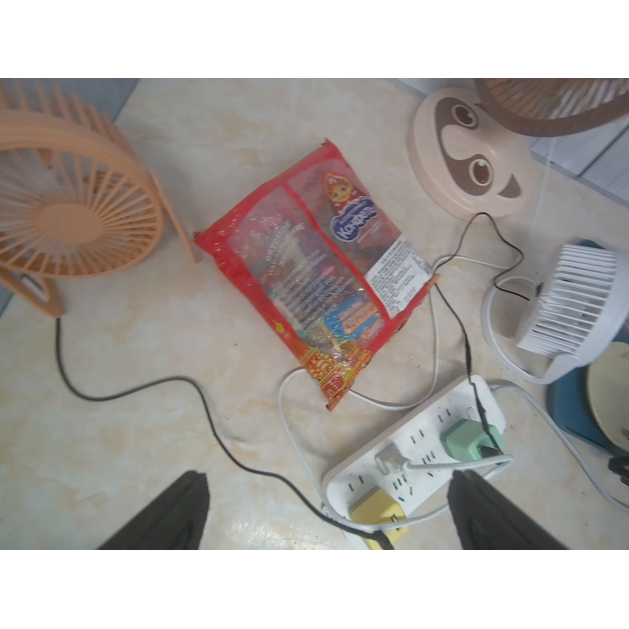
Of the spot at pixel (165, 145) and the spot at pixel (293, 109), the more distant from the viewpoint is the spot at pixel (293, 109).
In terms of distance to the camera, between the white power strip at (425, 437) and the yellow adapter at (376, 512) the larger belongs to the white power strip.
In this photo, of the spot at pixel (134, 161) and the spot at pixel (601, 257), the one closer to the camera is the spot at pixel (134, 161).
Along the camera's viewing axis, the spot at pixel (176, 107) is 0.343m out.
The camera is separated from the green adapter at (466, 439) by 0.261m.
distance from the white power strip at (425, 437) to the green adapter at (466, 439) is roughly 0.042m
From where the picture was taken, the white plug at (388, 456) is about 0.266m away.
